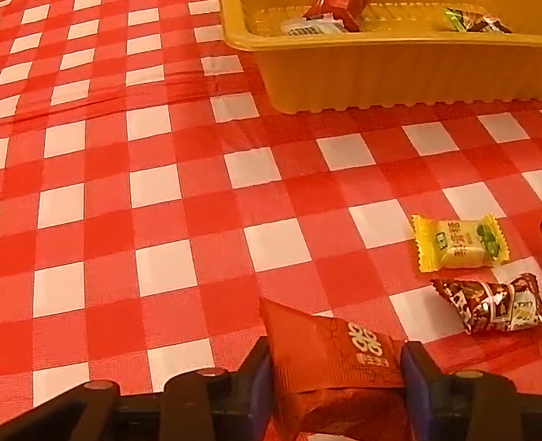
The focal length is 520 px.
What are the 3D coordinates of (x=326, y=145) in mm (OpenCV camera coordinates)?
(32, -44, 296)

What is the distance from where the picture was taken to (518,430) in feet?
0.24

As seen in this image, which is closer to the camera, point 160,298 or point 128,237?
point 160,298

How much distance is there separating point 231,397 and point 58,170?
22.9 cm

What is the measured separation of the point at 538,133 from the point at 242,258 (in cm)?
21.3

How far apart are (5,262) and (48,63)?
199 millimetres

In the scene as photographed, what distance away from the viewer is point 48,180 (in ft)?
0.93

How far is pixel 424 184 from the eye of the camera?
10.77 inches

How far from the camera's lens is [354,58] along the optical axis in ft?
0.89

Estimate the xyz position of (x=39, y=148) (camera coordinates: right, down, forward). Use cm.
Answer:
(-14.7, -4.4, 30.0)

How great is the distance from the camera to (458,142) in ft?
0.97

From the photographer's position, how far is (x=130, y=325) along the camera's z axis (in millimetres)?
221

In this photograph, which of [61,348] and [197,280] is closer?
[61,348]

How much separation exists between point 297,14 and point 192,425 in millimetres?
388

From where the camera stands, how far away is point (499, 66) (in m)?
0.29

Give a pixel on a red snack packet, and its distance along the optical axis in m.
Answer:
[328,352], 0.134 m

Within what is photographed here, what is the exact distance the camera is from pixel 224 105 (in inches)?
12.65

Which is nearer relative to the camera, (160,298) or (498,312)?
(498,312)
